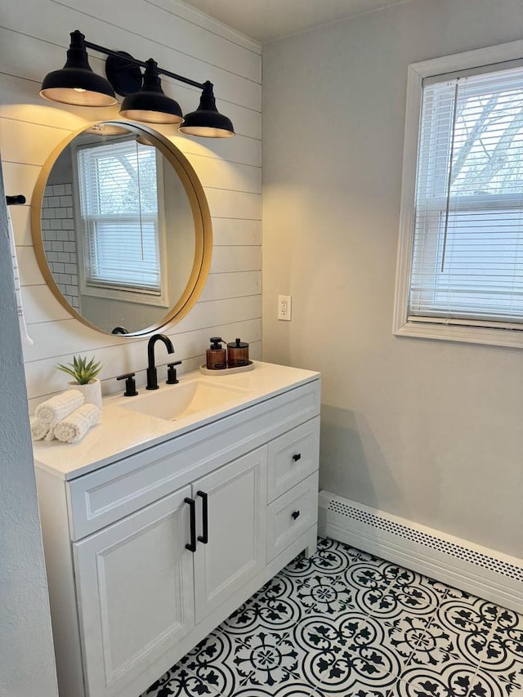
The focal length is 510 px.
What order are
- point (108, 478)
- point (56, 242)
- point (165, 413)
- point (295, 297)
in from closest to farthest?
point (108, 478) → point (56, 242) → point (165, 413) → point (295, 297)

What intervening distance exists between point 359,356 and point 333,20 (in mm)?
1451

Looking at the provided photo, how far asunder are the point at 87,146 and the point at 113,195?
201 millimetres

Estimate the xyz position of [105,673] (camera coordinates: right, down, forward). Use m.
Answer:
(-0.44, 0.92, 1.43)

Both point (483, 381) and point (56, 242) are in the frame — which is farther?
point (483, 381)

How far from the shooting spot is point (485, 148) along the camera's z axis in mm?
1909

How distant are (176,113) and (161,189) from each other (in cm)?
35

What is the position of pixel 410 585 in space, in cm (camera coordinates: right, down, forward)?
(64, 102, 218)

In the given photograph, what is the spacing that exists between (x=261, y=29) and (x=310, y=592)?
2.44m

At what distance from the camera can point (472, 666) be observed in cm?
177

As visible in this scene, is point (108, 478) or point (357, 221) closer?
point (108, 478)

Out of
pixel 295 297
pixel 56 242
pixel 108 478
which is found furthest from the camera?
pixel 295 297

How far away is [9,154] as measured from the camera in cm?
151

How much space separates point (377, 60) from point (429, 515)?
196cm

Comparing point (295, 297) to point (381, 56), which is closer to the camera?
point (381, 56)

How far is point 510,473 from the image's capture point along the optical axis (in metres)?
2.03

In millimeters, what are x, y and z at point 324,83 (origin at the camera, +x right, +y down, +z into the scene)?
(277, -1173, 2242)

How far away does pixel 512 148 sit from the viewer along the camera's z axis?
6.08ft

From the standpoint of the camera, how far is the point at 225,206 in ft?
7.55

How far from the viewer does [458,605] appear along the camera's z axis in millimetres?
2066

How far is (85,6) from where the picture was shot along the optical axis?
1.66 metres

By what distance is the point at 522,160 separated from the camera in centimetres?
185

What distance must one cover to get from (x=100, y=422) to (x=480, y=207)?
5.25 feet
